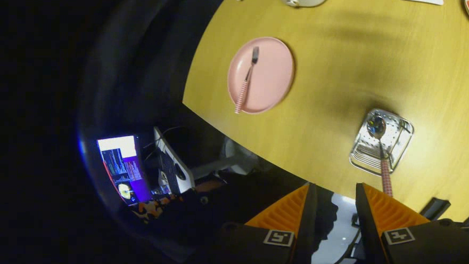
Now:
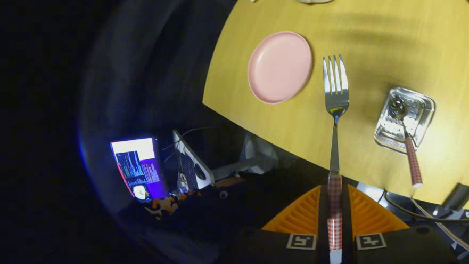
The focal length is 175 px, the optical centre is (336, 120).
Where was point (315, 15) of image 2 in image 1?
[300, 20]
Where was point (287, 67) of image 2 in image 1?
[267, 74]
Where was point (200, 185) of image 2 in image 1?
[181, 187]
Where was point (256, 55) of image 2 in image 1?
[237, 60]
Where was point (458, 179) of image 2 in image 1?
[433, 194]
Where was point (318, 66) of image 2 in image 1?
[299, 75]
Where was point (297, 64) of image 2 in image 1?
[278, 72]
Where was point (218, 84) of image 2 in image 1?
[198, 85]
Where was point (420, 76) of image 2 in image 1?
[403, 92]
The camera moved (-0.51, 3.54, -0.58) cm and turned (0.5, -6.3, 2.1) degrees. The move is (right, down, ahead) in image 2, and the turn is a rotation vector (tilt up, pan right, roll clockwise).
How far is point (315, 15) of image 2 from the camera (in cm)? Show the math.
Same point in image 1: (300, 20)
Lens distortion: too large to triangulate
Estimated depth ≈ 38.3 cm
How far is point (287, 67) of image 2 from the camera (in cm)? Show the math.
Same point in image 1: (267, 74)
Lens distortion: too large to triangulate
Estimated depth ≈ 41.6 cm
